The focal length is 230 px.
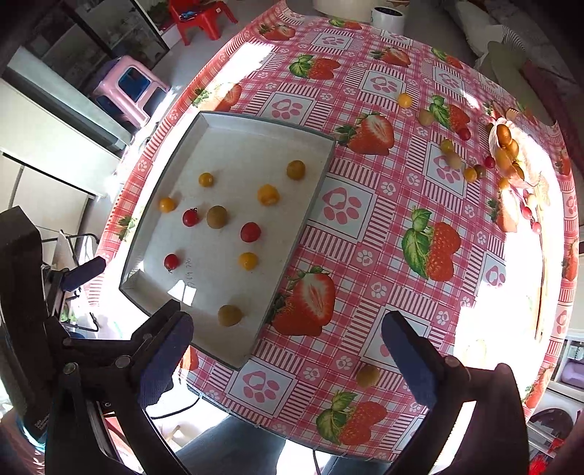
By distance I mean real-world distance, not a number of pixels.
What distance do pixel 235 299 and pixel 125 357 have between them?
0.192 meters

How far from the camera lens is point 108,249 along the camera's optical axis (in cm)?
26.1

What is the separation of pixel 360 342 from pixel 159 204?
32.1 centimetres

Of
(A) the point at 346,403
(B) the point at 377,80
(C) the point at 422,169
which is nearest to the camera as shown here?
(A) the point at 346,403

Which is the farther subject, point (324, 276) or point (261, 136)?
point (261, 136)

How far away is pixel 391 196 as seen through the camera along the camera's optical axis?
0.252 meters

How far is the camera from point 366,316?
0.778 feet

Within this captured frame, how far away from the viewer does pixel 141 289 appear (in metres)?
0.279

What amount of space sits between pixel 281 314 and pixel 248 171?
0.603 feet

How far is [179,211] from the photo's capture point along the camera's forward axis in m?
0.285

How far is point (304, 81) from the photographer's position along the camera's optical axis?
0.297 meters

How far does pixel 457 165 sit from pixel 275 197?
0.846 feet

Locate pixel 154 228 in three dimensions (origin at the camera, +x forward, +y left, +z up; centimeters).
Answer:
(28.8, 19.3, 3.0)

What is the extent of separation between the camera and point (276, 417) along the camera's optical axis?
0.229m

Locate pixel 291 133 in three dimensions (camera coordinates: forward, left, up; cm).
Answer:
(26.3, -0.7, 14.9)

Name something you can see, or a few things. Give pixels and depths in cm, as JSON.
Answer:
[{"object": "shallow white tray", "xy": [321, 175], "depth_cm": 23.5}]

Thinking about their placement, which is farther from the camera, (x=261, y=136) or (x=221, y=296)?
(x=261, y=136)

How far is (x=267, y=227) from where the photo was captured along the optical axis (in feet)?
0.867
